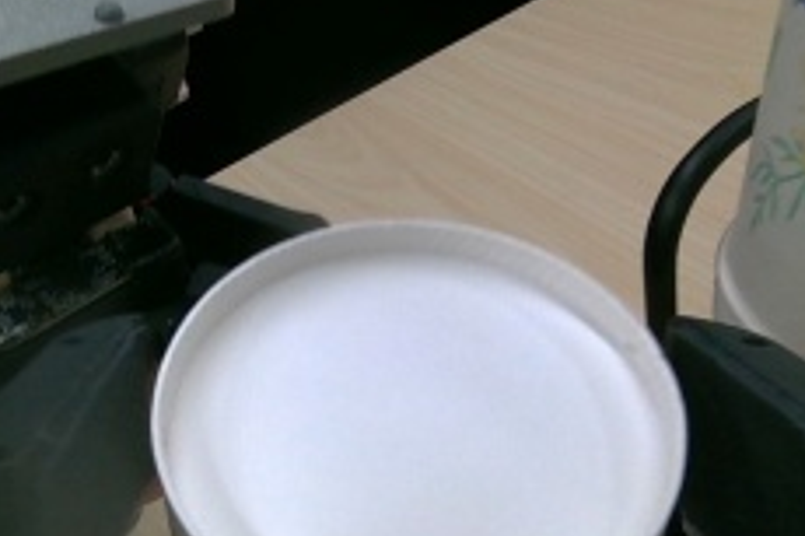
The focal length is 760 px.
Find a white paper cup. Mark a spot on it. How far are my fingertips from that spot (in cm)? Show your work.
Where the fingertips would meet: at (394, 358), depth ≈ 11.2 cm
White paper cup: at (421, 422), depth ≈ 7.7 cm
Ahead = object depth − fingertip depth = 7.7 − 11.2 = -3.5 cm
Right of the fingertips ≈ 0.0 cm
Down from the fingertips ≈ 0.4 cm
Total distance = √(ahead² + right² + down²) = √((-3.5)² + 0.0² + 0.4²) = 3.5 cm
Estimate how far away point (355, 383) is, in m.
0.081
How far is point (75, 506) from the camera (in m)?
0.076
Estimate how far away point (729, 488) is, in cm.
8.1
